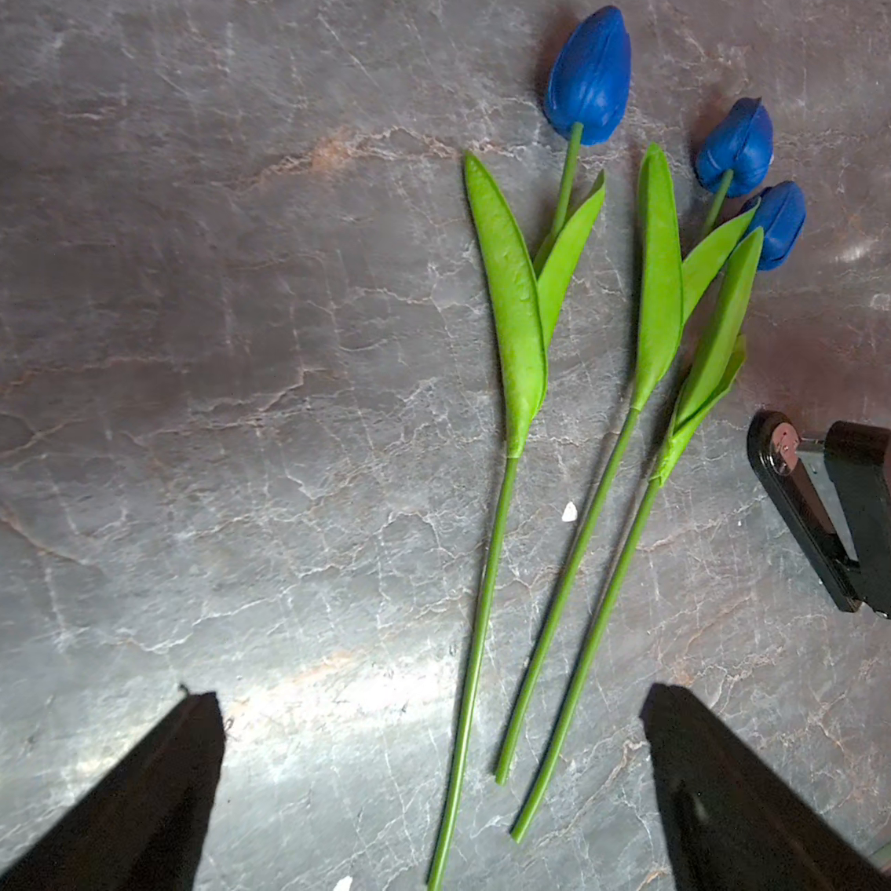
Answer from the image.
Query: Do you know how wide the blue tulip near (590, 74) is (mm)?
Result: It's about 31 mm across.
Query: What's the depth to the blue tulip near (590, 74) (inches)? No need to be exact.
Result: About 8 in.
